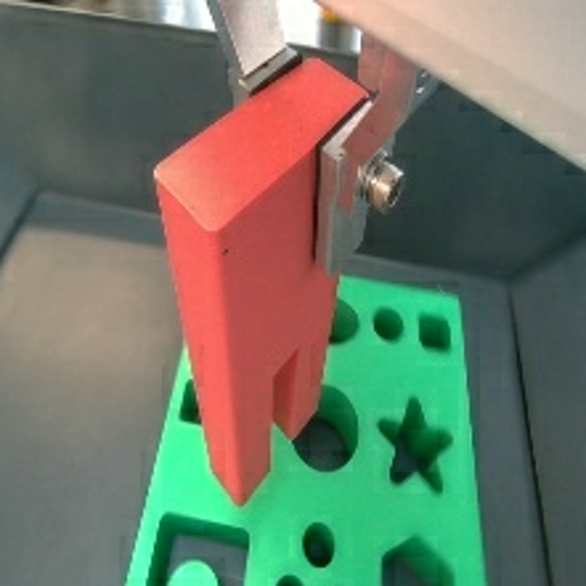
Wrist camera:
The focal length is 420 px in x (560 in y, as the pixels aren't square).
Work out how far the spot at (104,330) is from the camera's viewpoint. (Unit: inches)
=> 15.4 inches
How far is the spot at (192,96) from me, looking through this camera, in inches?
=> 15.0 inches
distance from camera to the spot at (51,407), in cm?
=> 35.4 centimeters
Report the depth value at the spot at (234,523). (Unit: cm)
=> 27.5 centimeters
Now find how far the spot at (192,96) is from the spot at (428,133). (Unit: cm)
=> 21.6 centimeters
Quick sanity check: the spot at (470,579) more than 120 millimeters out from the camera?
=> yes
